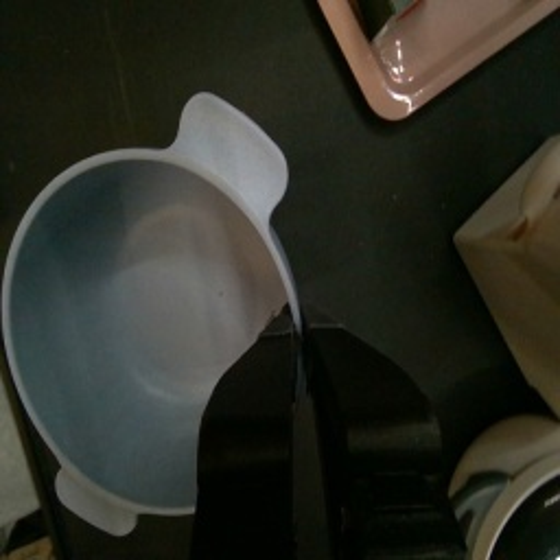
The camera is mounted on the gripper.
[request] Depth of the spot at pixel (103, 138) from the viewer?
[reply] Around 7.8 inches.
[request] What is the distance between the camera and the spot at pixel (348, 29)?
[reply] Around 7.3 inches.
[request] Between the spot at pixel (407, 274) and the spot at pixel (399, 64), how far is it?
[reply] Around 3.6 inches.
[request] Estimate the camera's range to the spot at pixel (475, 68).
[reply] Around 7.7 inches.
